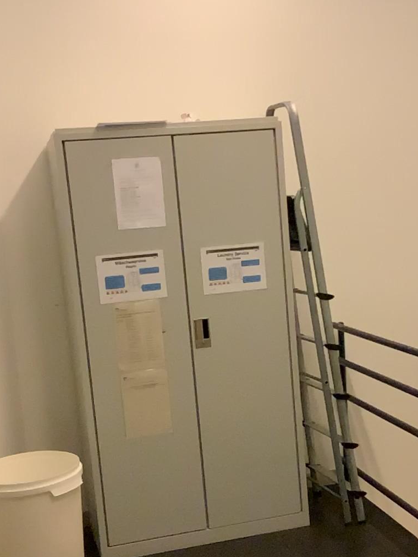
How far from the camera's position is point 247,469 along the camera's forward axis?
4024 millimetres

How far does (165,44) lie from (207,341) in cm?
147

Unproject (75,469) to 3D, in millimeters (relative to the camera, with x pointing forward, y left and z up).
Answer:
(3609, 558, -791)

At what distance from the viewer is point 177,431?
393cm

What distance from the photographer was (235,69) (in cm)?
440

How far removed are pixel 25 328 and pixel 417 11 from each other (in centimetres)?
257

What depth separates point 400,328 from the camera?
15.6 ft

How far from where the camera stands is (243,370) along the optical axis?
398 centimetres

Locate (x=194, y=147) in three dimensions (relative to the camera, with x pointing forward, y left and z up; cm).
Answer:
(386, 6, 57)

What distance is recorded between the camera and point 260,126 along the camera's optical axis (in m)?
3.91

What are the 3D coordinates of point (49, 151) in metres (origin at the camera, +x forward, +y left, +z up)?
(3.96, 0.71, 0.56)

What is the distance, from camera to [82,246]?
378cm

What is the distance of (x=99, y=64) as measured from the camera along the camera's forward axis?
4251 millimetres

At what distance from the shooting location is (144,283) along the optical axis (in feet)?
12.6
